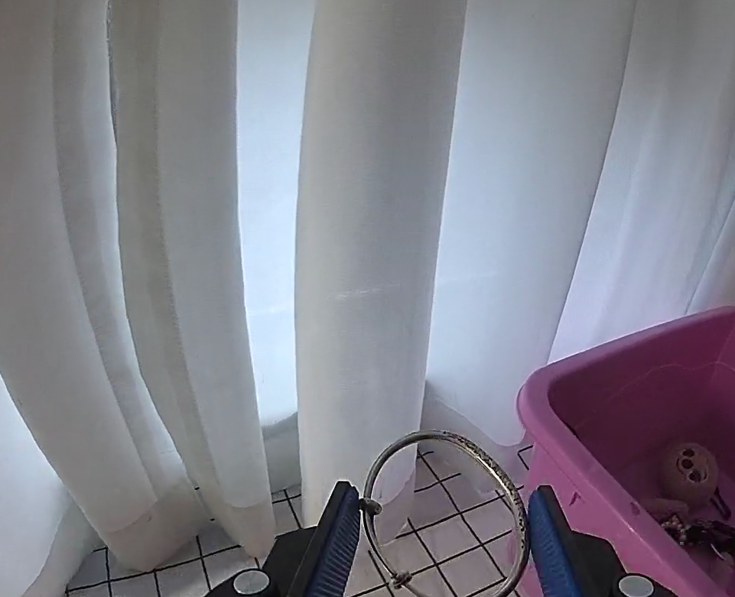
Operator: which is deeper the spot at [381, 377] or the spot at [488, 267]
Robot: the spot at [488, 267]
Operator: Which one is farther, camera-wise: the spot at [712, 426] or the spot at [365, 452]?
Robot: the spot at [712, 426]
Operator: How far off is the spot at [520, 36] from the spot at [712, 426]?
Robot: approx. 18.1 inches
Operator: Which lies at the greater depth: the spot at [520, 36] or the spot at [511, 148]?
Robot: the spot at [511, 148]
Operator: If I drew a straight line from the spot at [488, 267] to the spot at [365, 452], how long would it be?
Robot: approx. 6.2 inches
